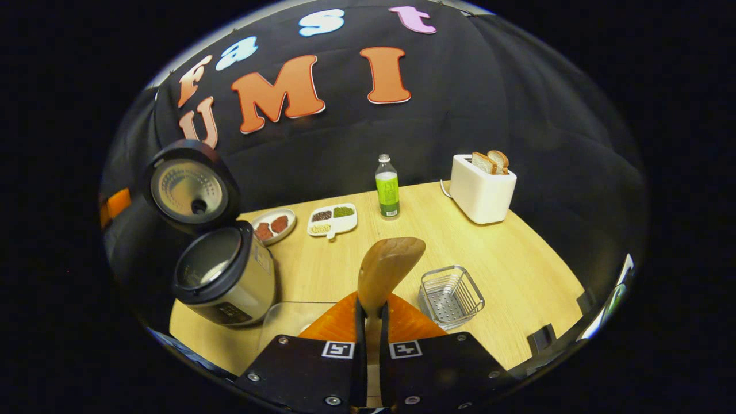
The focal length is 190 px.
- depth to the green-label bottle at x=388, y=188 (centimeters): 50
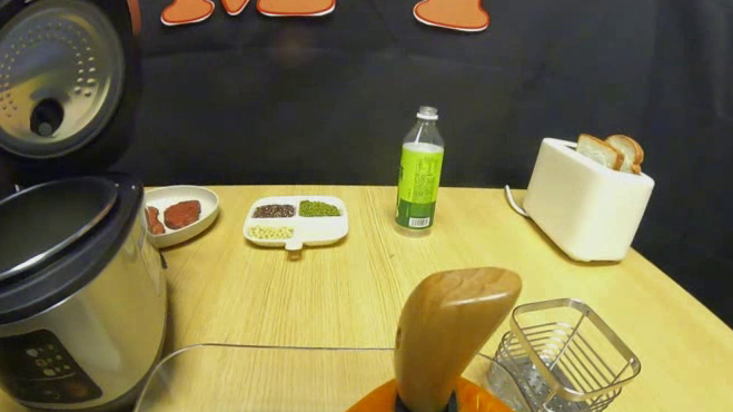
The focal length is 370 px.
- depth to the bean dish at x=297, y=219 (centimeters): 55
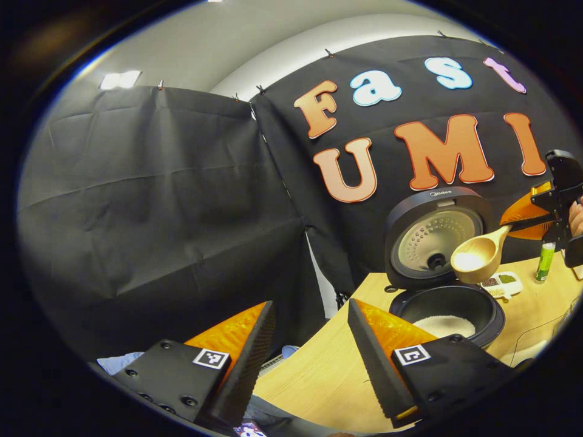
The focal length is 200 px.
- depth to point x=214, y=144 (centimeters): 83
